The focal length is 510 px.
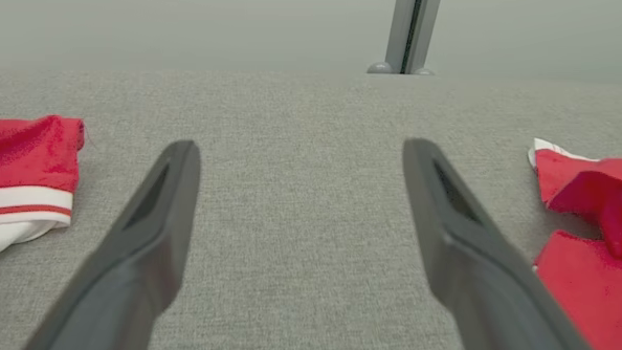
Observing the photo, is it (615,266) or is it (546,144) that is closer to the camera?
(615,266)

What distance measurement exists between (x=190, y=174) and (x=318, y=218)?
7.59 inches

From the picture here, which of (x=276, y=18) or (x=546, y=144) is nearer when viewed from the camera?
(x=546, y=144)

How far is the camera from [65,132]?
274 millimetres

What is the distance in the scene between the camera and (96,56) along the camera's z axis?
737 mm

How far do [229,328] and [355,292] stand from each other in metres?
0.060

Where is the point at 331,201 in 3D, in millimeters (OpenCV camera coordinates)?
(11, 15, 297)

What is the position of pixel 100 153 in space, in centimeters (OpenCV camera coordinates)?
(-13.1, -1.4, 31.9)

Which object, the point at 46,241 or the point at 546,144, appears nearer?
the point at 46,241

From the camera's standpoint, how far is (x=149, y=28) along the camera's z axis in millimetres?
721

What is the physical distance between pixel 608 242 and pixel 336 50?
572mm

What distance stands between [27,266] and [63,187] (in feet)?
0.137

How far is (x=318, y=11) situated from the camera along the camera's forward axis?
0.731m

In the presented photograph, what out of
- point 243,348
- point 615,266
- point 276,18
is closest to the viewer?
point 243,348

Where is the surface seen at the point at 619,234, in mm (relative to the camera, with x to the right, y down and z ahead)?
(152, 29, 255)

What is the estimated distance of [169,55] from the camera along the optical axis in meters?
0.749

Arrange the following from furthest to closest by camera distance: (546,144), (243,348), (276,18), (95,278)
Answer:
(276,18), (546,144), (243,348), (95,278)

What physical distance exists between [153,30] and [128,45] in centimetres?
4.5

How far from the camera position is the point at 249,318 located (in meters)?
0.232

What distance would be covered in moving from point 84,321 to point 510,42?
2.673 feet

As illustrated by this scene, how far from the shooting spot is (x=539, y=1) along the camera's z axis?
2.420 ft

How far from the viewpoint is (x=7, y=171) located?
10.00 inches

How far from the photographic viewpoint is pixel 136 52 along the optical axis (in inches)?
29.21
